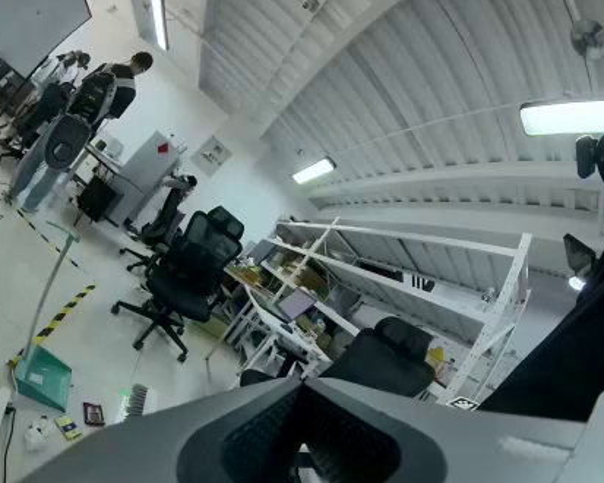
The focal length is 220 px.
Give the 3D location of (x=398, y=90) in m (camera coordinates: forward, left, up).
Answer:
(1.914, -0.934, 1.509)

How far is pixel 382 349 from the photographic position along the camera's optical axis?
43.97 inches

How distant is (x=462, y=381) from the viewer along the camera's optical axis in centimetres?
77.1

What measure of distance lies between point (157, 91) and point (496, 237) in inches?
219.01

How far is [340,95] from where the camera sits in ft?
8.046

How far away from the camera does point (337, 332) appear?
3.228 meters

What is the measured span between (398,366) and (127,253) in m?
3.187

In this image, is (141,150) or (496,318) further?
(141,150)

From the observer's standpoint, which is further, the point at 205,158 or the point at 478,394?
the point at 205,158

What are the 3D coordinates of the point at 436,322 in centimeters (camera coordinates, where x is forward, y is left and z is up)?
(154.1, -109.1, -62.3)

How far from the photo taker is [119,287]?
1.647 meters

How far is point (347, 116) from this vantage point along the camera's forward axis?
265.8cm

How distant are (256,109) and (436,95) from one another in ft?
10.057

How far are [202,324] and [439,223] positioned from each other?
2968 mm

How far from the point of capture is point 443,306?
1.197 m

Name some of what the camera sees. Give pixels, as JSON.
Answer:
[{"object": "dustpan", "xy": [43, 379]}]

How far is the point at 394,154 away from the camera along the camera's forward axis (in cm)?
264.3

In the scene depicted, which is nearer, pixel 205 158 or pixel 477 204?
pixel 477 204
